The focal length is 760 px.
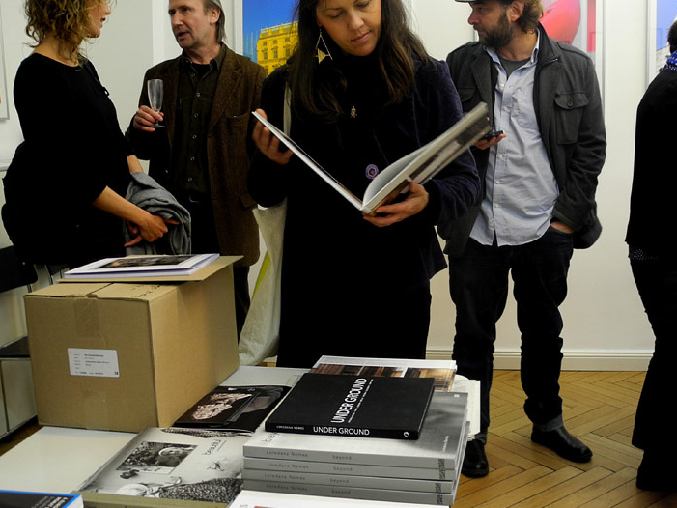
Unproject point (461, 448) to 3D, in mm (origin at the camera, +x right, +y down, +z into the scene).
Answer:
(195, 308, 1206)

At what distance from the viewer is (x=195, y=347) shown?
1572 mm

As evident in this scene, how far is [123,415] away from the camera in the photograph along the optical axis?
1475mm

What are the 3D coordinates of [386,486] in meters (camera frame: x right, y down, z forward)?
(0.07, 0.35, 1.15)

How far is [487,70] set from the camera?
9.19ft

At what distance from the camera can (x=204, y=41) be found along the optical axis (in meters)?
2.89

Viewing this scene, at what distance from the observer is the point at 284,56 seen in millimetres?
3970

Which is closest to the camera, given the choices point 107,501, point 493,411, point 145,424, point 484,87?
point 107,501

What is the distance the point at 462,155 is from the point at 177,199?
1.39m

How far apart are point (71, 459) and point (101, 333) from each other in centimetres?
23

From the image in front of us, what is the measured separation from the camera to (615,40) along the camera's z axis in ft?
12.2

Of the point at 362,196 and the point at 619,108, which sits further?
the point at 619,108

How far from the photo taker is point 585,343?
404cm

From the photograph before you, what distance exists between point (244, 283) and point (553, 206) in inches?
48.3

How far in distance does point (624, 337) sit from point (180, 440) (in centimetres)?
318

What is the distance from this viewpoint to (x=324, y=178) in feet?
4.90

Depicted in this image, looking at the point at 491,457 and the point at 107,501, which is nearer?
the point at 107,501

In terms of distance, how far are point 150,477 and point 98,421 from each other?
28cm

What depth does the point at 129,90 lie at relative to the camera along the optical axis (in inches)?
155

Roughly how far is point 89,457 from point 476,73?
1987 millimetres

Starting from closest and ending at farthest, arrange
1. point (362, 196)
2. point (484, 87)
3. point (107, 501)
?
point (107, 501), point (362, 196), point (484, 87)

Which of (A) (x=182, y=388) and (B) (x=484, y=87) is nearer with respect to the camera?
(A) (x=182, y=388)

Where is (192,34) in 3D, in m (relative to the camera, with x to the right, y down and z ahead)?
(-0.54, -0.82, 2.87)
